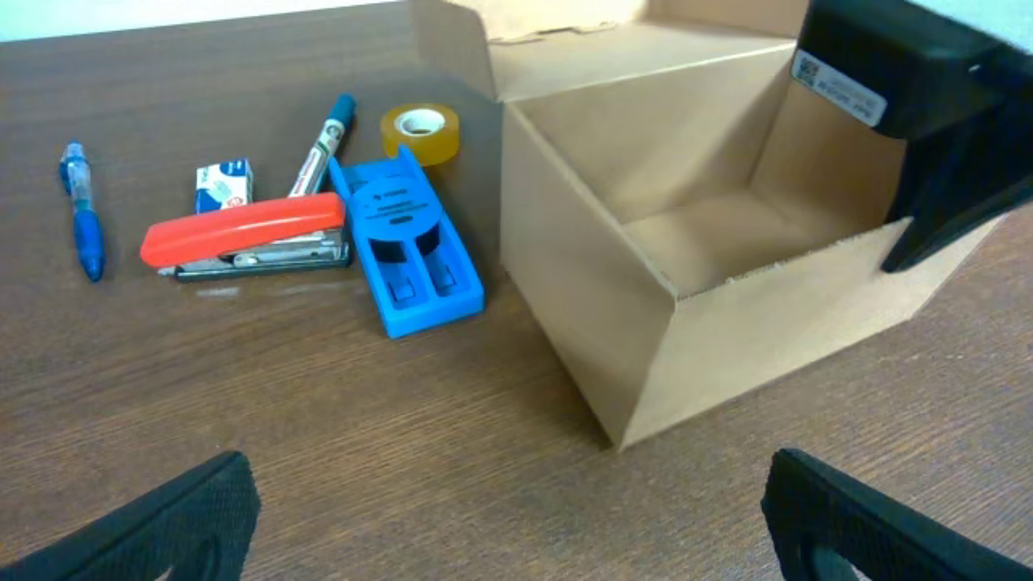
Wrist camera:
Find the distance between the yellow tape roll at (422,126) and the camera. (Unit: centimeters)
37.1
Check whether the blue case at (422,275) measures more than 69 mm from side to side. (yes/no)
No
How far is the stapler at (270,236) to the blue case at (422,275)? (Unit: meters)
0.082
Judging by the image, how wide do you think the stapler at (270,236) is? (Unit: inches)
1.5
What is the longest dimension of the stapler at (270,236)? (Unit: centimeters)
10.2
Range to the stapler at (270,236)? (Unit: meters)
0.273
